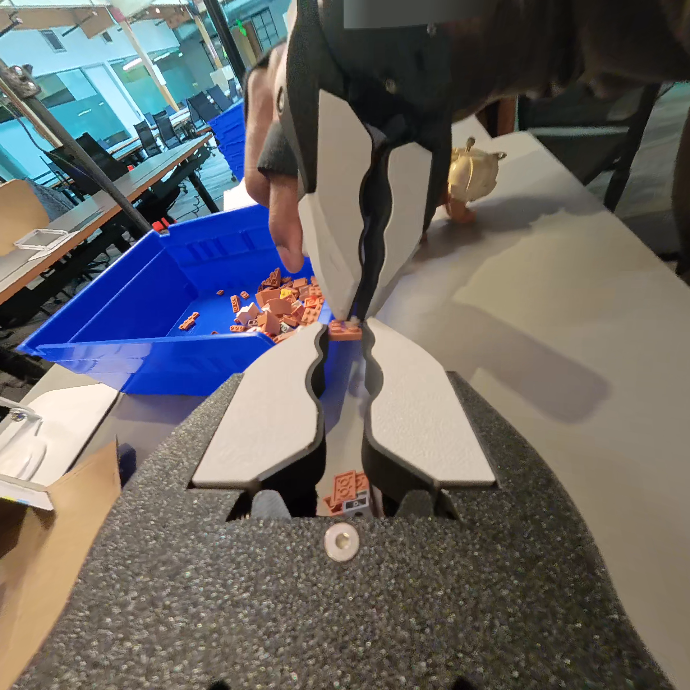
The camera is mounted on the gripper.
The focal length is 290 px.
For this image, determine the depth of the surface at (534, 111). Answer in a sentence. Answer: In this image, the depth of the surface at (534, 111) is roughly 127.0 centimeters.
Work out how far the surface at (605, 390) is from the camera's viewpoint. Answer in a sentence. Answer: The surface at (605, 390) sits 19.1 centimeters from the camera.
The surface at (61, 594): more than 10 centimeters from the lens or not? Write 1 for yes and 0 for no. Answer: 1
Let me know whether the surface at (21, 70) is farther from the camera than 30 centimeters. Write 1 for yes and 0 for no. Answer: 1
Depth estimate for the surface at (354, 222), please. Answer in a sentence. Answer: The camera is separated from the surface at (354, 222) by 12.8 centimeters.
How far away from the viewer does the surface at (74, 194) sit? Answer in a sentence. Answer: In this image, the depth of the surface at (74, 194) is roughly 488.7 centimeters.
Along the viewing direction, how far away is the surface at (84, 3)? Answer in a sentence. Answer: The surface at (84, 3) has a depth from the camera of 457.5 centimeters.
